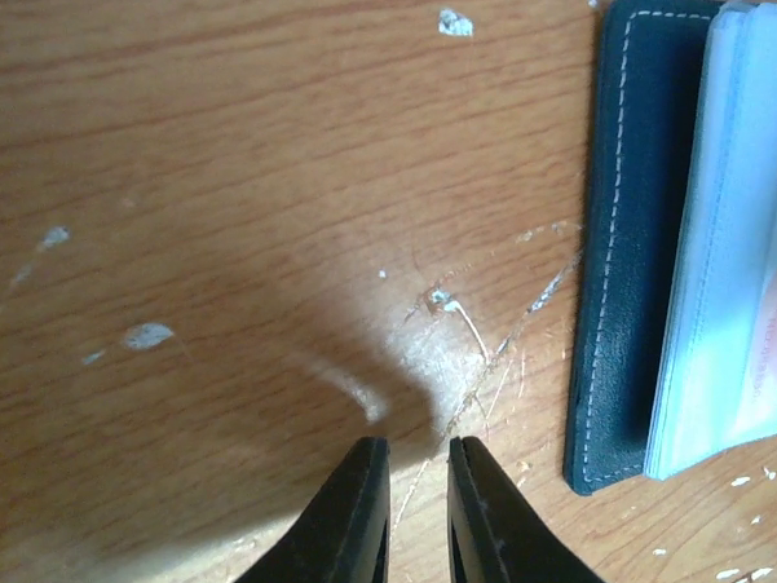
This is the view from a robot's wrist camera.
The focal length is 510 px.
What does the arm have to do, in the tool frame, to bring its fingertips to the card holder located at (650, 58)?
42 millimeters right, 70 millimeters up and 28 millimeters forward
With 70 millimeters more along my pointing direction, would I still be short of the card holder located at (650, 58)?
nope
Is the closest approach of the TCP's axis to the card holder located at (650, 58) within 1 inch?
nope
